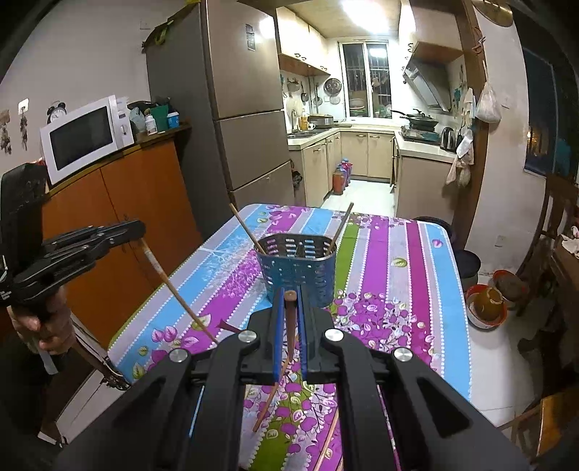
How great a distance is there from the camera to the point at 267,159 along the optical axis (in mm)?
1204

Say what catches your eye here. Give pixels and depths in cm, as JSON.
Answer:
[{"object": "blue holder", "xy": [299, 270], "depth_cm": 39.2}, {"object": "worktop", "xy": [405, 290], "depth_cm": 45.4}]

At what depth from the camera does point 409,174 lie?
1.46 meters

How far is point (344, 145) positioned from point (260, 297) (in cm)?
296.5

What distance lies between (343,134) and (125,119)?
280.6cm

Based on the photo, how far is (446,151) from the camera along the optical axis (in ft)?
4.63

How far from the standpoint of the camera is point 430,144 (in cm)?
166.3

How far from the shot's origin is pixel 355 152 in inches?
114.64

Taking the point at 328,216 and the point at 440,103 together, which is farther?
the point at 440,103

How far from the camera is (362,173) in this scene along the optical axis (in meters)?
3.07

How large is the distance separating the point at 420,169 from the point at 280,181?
1050mm

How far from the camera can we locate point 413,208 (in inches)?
63.26

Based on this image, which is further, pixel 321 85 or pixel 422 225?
pixel 321 85

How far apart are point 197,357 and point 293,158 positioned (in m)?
1.91

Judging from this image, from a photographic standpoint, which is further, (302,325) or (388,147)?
(388,147)

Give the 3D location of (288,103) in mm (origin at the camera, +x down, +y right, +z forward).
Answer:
(-1737, -27, 2459)

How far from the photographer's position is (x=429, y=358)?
30.5 cm

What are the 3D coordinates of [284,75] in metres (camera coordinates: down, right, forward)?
(-2.055, -0.086, 2.233)
